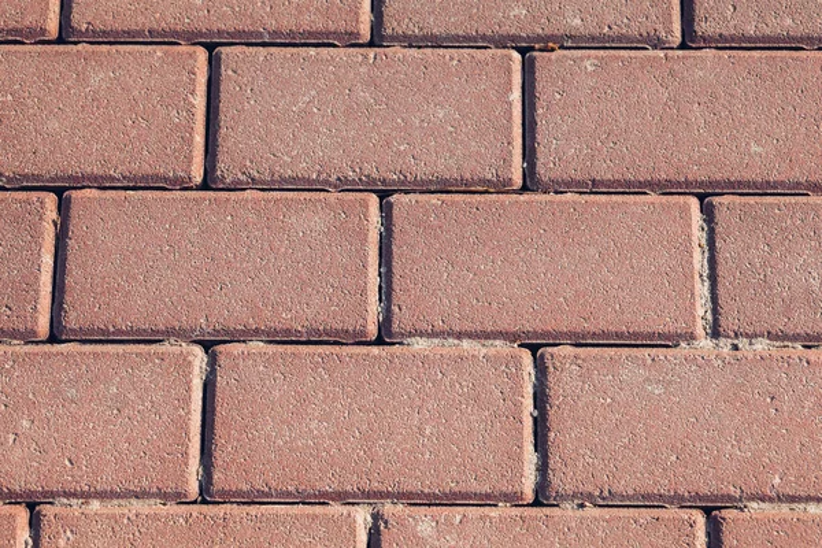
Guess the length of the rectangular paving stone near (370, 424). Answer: ~19.8 centimeters
